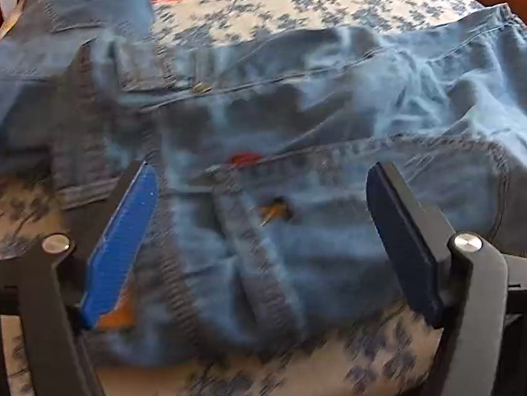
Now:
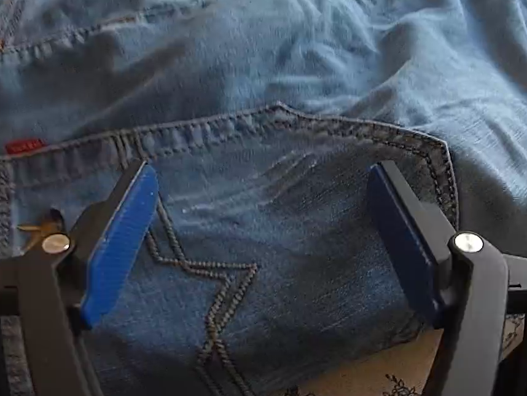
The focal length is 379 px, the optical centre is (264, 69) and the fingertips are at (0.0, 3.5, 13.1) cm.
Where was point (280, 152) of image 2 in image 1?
[409, 156]
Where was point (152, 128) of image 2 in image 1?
[336, 145]
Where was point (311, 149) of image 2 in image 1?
[427, 156]
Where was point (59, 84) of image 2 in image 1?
[257, 116]
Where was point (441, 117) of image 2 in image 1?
[495, 137]
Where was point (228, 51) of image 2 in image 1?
[374, 99]
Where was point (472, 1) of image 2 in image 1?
[506, 62]
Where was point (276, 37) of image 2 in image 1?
[395, 91]
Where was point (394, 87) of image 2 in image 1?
[468, 120]
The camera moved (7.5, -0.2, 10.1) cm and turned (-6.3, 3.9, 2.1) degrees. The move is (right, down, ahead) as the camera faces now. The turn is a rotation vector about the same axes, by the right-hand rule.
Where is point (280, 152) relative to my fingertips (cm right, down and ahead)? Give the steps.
Same point in image 1: (409, 156)
Lens distortion: too large to triangulate
Depth by eye ≈ 13.9 cm
Right of the camera = (x - centre x) × depth / focal length = (280 - 264) × 13.9 / 379 = 0.6 cm
Down from the camera = (y - centre y) × depth / focal length = (152 - 69) × 13.9 / 379 = 3.0 cm
From the fingertips = (right, down, depth) - fingertips = (0.6, 3.0, 13.9) - (0.0, 3.5, 13.1) = (0.6, -0.5, 0.8) cm
Between the fingers? maybe
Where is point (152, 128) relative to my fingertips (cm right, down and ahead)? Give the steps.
Same point in image 1: (336, 145)
Lens distortion: small
Corrected for the turn = (336, 145) rotated by (6.3, -3.9, -2.1) degrees = (311, 100)
Disparity in x = 311 - 152 = 159 px
Pixels from centre = 311 - 264 = 47 px
Depth = (focal length × move right - pixels from centre × move ahead) / disparity = (379 × 7.5 - 47 × 10.1) / 159 = (2842.5 - 474.7) / 159 = 2367.8 / 159 = 14.9 cm
Right of the camera ≈ -4.5 cm
Down from the camera ≈ 2.4 cm
From the fingertips = (right, down, depth) - fingertips = (-4.5, 2.4, 14.9) - (0.0, 3.5, 13.1) = (-4.5, -1.1, 1.8) cm
Between the fingers? no
